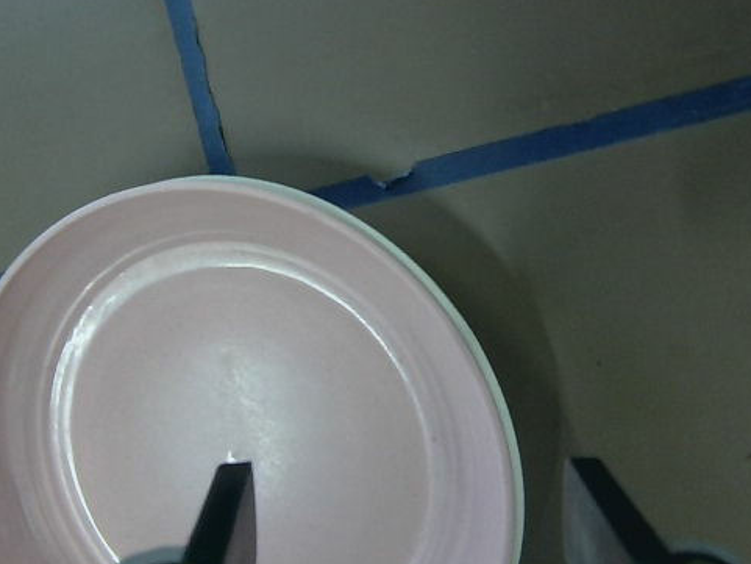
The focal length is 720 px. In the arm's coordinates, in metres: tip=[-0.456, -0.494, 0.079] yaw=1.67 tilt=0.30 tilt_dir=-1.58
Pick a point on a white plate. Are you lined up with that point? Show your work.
White plate: at (195, 324)
Spot straight below the gripper: (461, 393)
Gap right in the image ≈ -0.101 m
Gap up in the image ≈ 0.017 m
Image right, in the arm's axes = (cos(yaw), sin(yaw)) = (cos(1.67), sin(1.67)) = (-0.099, 0.995)
Image up, in the arm's axes = (-sin(yaw), cos(yaw)) = (-0.995, -0.099)
Move = gap right * image right + gap up * image up = -0.101 * (-0.099, 0.995) + 0.017 * (-0.995, -0.099) = (-0.007, -0.102) m
Target = tip + move = (-0.456, -0.494) + (-0.007, -0.102) = (-0.463, -0.596) m
Distance to move = sqrt((-0.007)^2 + (-0.102)^2) = 0.102 m
Lined up (within 0.02 m)? 0.102 >= 0.02, so no
